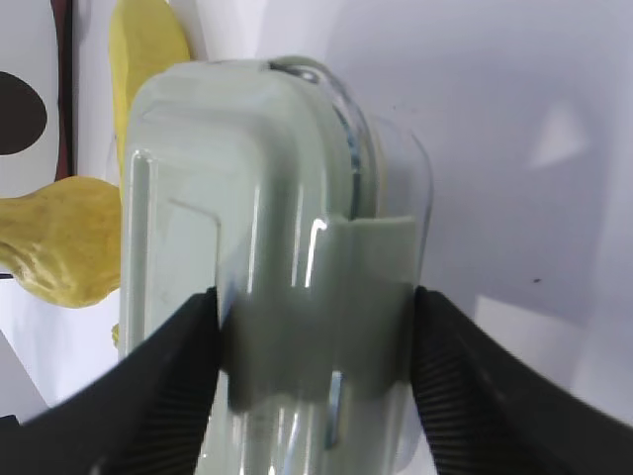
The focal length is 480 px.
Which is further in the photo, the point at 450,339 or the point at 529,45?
the point at 529,45

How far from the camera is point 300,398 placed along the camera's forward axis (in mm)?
98

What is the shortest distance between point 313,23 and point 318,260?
114mm

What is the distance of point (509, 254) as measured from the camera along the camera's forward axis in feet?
0.429

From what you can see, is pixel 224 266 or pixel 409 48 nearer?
pixel 224 266

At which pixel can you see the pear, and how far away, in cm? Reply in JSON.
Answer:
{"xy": [59, 238], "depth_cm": 25.7}

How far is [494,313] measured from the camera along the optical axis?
136mm

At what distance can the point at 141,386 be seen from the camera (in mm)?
77

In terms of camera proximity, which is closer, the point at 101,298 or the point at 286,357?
the point at 286,357

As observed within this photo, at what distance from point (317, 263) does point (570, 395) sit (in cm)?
4.6

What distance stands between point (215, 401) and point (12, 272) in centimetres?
20.8

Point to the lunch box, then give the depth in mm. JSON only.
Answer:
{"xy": [258, 178], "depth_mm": 93}

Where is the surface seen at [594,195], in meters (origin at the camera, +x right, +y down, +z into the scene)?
(0.065, -0.006, 0.115)

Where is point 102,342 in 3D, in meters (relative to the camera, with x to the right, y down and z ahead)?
(-0.153, 0.087, 0.345)

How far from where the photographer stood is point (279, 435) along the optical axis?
101 millimetres

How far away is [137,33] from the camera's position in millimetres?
221

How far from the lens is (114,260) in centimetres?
27.3

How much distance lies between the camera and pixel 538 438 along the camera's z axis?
0.062 meters
